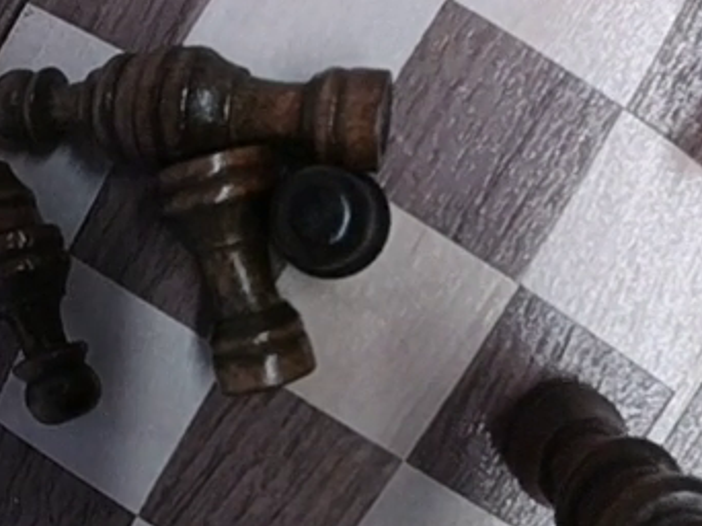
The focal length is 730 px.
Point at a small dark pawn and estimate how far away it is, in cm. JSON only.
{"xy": [329, 216], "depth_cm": 7.6}
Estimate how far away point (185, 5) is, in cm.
9.9
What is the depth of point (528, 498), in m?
0.104
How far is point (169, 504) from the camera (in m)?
0.111
